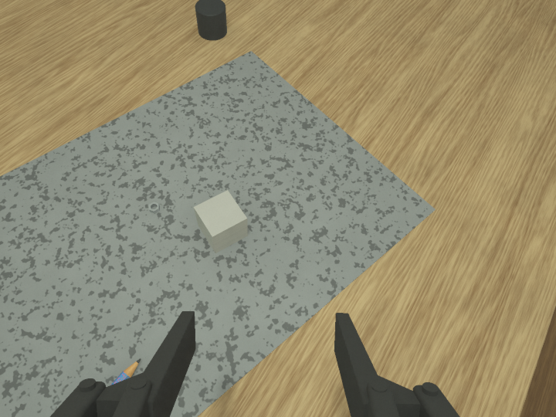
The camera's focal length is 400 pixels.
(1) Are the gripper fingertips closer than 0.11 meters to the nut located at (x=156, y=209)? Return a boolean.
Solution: False
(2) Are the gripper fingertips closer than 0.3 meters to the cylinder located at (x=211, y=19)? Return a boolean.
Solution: False
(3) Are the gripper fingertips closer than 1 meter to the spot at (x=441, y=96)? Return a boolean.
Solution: True
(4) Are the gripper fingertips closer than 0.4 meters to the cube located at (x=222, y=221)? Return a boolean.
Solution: True
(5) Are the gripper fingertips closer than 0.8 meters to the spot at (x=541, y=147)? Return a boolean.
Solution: True
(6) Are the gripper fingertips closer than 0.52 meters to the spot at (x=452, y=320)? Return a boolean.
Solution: True
